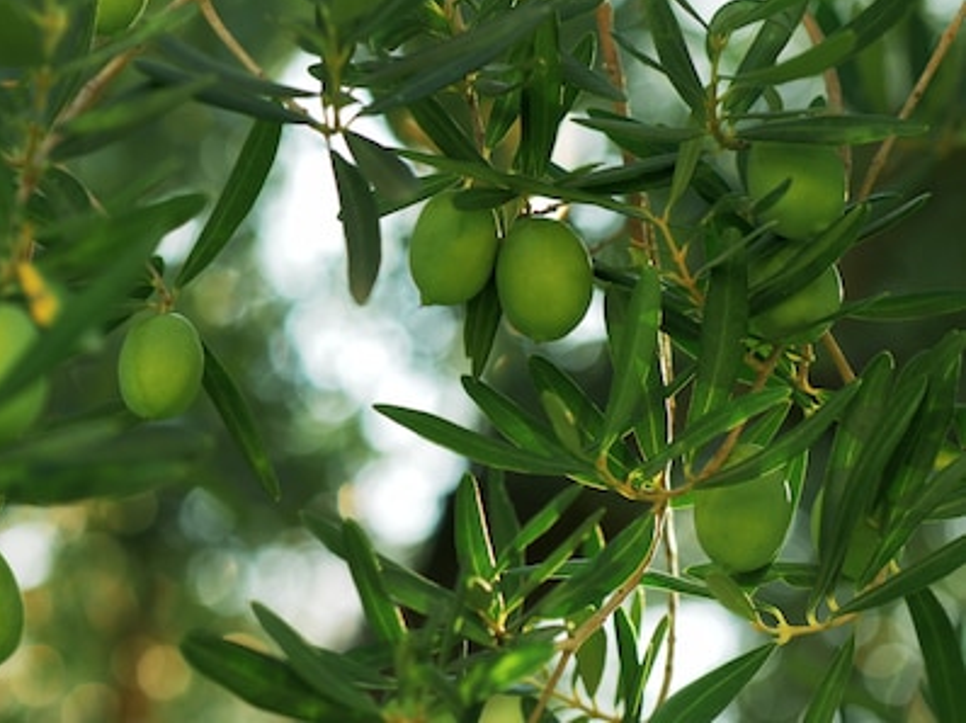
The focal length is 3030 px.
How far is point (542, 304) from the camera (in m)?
0.58
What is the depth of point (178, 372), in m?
0.56
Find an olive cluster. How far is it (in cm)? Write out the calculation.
Position in the image: (508, 260)
Endpoints: (413, 234), (591, 297)
Apparent size = sqrt((591 - 413)^2 + (297 - 234)^2) = 189 px
Real size ≈ 3.6 cm
Depth = focal length * real size / apparent size = 3030 * 3.6 / 189 = 57.7 cm
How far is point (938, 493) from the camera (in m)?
0.57
